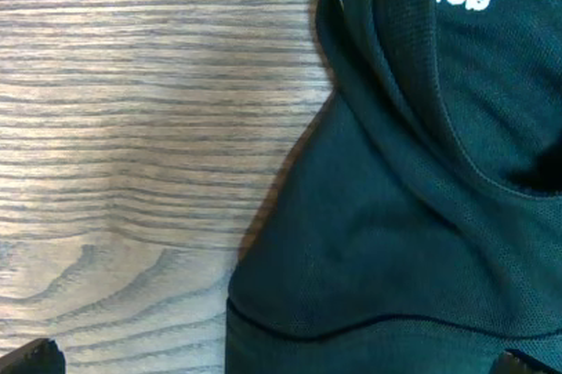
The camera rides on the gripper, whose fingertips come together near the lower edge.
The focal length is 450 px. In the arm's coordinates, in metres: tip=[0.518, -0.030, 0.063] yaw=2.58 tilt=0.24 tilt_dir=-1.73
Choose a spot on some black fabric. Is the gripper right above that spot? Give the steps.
Black fabric: pixel (475, 233)
Where the gripper would land: (293, 262)
Error right in the picture ≈ 0.060 m
Error up in the picture ≈ 0.013 m
Picture right, in the arm's axes = (cos(yaw), sin(yaw)) = (cos(2.58), sin(2.58)) = (-0.846, 0.533)
Picture up, in the arm's axes = (-sin(yaw), cos(yaw)) = (-0.533, -0.846)
Move = error right × picture right + error up × picture up = 0.060 × (-0.846, 0.533) + 0.013 × (-0.533, -0.846) = (-0.058, 0.021) m
New position = tip + move = (0.518, -0.030) + (-0.058, 0.021) = (0.460, -0.009) m
Distance to move = √((-0.058)² + 0.021²) = 0.062 m
Lined up (within 0.02 m)? 0.062 ≥ 0.02, so no
